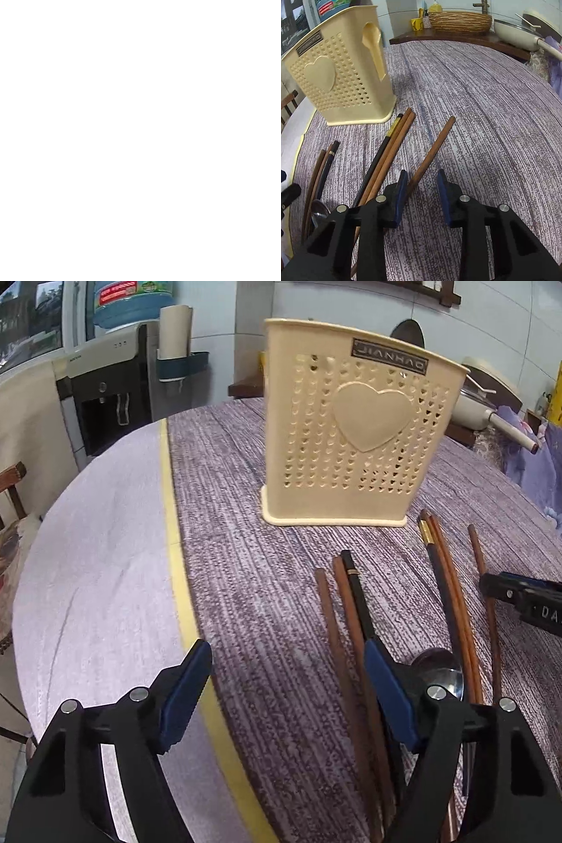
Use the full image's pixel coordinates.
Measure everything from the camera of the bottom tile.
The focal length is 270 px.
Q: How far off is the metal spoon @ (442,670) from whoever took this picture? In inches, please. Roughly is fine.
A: Looks like 4 in.
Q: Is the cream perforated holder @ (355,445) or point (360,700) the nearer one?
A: The closer one is point (360,700).
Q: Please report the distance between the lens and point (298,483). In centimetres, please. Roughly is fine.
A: 19 cm from the camera.
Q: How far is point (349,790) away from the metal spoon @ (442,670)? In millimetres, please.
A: The distance is about 78 mm.
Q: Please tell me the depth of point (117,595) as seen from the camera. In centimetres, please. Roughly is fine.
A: Close to 16 cm.
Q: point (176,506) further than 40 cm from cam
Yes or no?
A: No.
